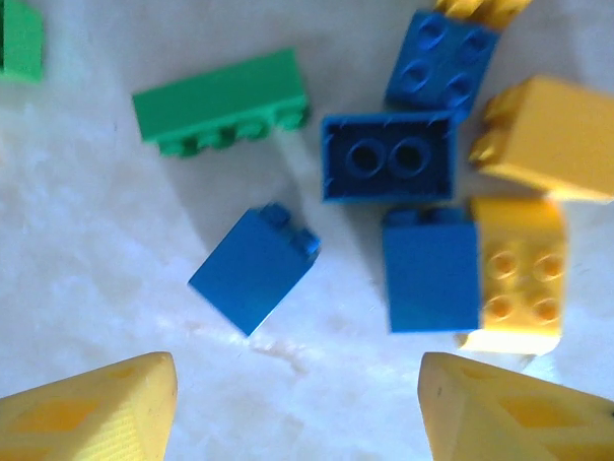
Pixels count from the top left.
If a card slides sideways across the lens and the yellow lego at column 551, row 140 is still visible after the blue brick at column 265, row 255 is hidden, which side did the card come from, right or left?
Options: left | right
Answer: left
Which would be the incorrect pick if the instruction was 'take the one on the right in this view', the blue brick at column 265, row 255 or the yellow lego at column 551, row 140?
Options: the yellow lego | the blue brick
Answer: the blue brick
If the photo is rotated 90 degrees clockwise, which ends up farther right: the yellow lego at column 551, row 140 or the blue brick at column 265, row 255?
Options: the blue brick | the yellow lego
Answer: the yellow lego
